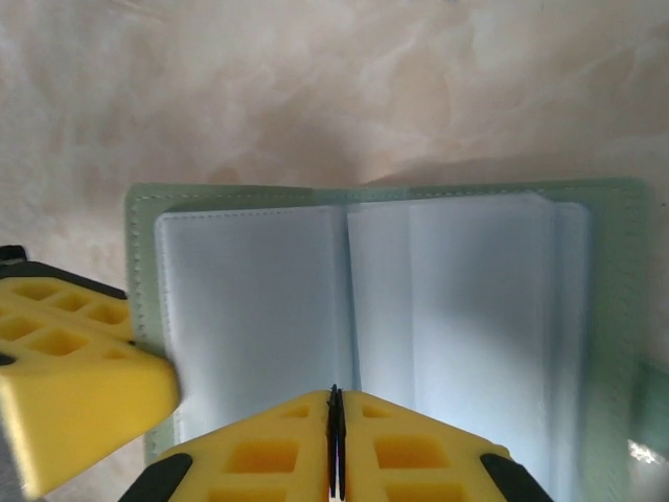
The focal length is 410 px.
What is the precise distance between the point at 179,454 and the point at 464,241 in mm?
83

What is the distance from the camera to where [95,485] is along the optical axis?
1.163ft

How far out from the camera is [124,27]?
0.22 metres

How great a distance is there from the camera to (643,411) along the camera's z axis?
10.0 centimetres

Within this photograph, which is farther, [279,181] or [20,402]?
[279,181]

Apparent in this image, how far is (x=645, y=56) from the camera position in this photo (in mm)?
90

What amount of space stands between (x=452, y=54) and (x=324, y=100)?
0.05 meters

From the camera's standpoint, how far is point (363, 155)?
13.9 cm

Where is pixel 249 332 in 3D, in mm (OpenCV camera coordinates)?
(-23, 21, 113)

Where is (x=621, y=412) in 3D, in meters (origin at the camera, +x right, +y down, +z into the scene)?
(0.072, 0.040, 0.102)

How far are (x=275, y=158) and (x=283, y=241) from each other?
0.06 metres

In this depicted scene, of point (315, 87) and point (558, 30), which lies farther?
point (315, 87)

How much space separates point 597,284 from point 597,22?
0.203ft

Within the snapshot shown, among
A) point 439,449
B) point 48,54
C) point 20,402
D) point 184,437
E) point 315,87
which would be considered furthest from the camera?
point 48,54

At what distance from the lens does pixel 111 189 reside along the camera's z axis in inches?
10.13

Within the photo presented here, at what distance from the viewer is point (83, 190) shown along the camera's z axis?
0.932 feet

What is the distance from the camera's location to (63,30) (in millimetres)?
267
